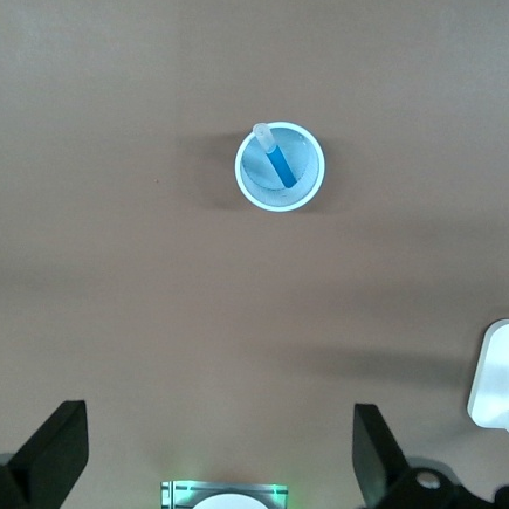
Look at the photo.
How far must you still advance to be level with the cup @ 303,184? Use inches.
Roughly 14.2 in
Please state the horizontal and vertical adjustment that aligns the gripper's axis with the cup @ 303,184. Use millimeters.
70 mm right / 93 mm up
